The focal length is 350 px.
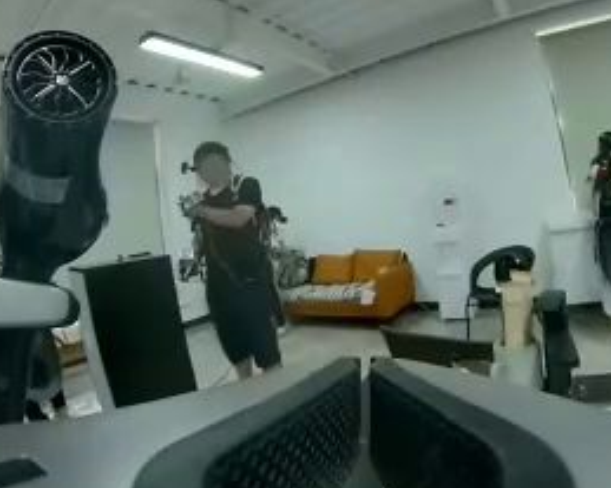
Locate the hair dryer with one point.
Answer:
[57, 154]

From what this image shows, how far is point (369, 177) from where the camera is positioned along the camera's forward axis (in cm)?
349.3

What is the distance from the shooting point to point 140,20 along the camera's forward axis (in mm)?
2423

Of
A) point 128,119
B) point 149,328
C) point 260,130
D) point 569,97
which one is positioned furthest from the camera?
point 260,130

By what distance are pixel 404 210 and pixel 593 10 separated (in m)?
2.601

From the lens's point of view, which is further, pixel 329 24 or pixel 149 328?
pixel 329 24

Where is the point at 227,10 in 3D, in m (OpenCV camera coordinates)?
(-0.649, -1.712, 2.345)

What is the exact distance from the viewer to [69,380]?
2757 mm

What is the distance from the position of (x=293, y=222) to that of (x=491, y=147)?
2.294 meters

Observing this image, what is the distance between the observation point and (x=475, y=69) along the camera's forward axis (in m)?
2.732

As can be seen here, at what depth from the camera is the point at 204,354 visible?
3.207 metres

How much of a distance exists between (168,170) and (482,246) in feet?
11.391

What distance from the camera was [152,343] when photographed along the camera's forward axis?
1370 mm

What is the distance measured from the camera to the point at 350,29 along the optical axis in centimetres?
287.9

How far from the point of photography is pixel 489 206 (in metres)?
2.853

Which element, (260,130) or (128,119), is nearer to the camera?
(128,119)

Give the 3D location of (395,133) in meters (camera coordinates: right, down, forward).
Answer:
(0.858, -1.073, 3.270)

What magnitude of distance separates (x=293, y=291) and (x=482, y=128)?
240.8 centimetres
